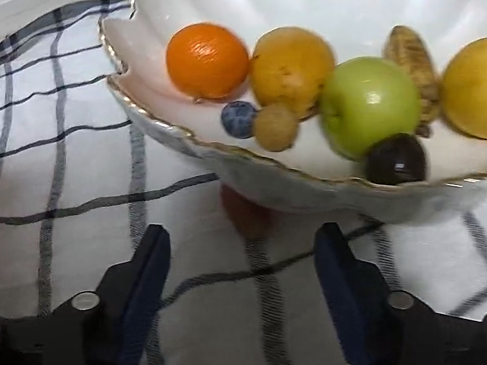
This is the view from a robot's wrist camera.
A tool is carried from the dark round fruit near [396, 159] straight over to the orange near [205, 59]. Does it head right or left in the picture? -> Left
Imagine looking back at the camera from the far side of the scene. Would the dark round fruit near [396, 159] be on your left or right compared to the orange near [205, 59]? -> Left
